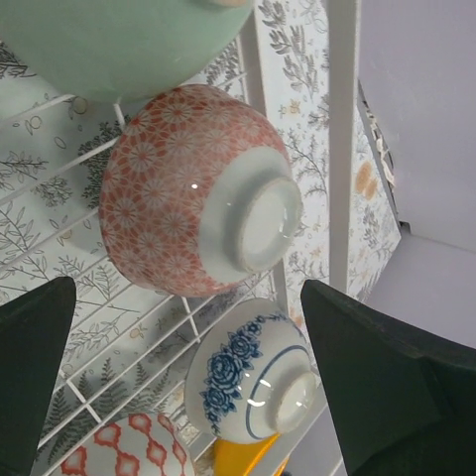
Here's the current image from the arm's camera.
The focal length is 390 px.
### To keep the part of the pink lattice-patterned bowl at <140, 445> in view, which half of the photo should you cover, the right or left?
Right

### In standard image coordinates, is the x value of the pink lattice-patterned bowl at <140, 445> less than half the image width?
Yes

